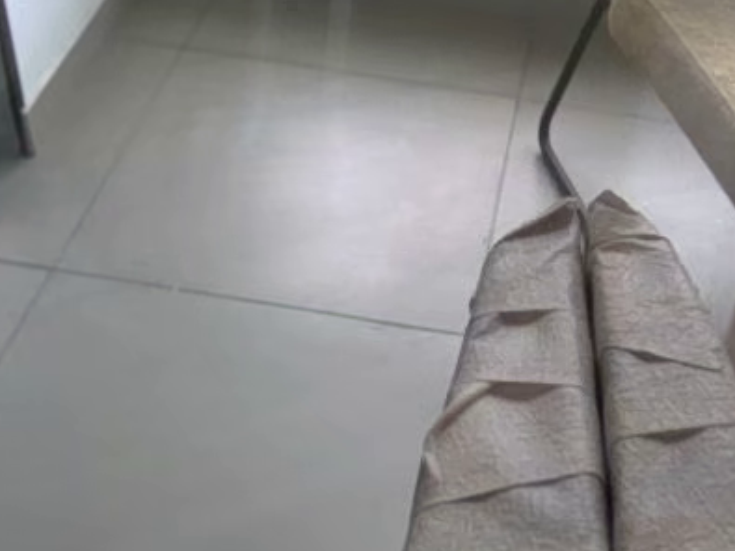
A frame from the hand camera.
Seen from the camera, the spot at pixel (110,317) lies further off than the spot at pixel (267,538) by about 0.23 m.
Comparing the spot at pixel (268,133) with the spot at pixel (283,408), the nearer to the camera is the spot at pixel (283,408).
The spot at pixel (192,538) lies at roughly 1.36 m from the camera.
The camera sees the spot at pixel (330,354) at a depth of 1.55 m.
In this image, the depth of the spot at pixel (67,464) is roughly 1.43 m.
